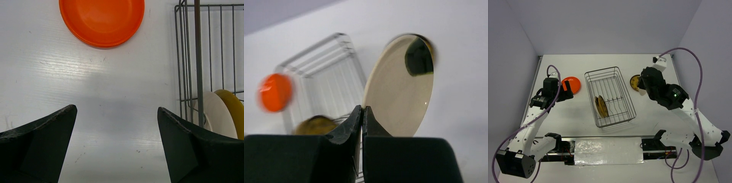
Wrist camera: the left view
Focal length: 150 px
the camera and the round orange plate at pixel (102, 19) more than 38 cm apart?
no

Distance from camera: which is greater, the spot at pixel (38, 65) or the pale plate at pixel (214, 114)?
The spot at pixel (38, 65) is farther.

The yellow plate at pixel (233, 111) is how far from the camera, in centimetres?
Looks like 23.0 cm.

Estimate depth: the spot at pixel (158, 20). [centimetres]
Looks like 30.8 cm.

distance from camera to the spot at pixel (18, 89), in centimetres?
Close to 27.1 cm.

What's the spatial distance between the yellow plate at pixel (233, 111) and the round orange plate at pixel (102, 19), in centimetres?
Straight line: 27.4 cm.

